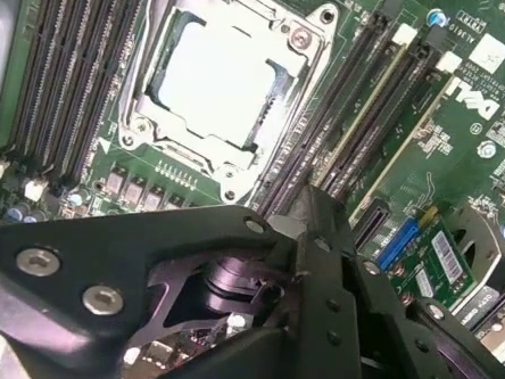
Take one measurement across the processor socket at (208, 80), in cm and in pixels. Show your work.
True size ≈ 7.8 cm
Edges: (132, 56), (300, 109)
Size in pixels = √((300 − 132)² + (109 − 56)²) = 176 px
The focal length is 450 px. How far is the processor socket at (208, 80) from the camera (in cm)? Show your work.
Depth = focal length × true size ÷ size in pixels = 450 × 7.8 ÷ 176 = 19.9 cm
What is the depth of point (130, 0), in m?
0.188
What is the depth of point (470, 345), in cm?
11.7
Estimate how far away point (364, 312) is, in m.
0.113
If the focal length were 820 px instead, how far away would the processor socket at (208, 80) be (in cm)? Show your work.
Depth = focal length × true size ÷ size in pixels = 820 × 7.8 ÷ 176 = 36.3 cm
